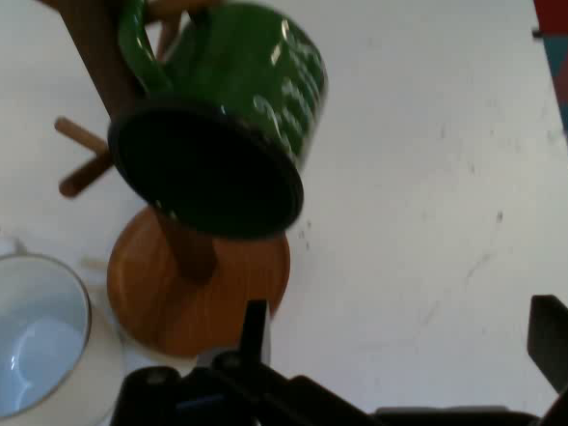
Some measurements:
Prompt: hey which is further back, the spot at pixel (129, 19) or the white mug located at (39, 347)
Response: the white mug located at (39, 347)

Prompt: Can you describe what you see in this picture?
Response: A green mug with a dark rim hangs from a wooden mug stand on a white surface, with a white mug standing beside it and my black gripper at the bottom of the view.

Prompt: Is the spot at pixel (143, 258) further back in the scene than the spot at pixel (286, 93)? Return a boolean.
Response: true

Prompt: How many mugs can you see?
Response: Two.

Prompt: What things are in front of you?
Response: A green mug, a white mug, a wooden mug stand and a white table.

Prompt: Which has more distance from the camera: the spot at pixel (283, 350) or the green mug located at (236, 118)?
Response: the spot at pixel (283, 350)

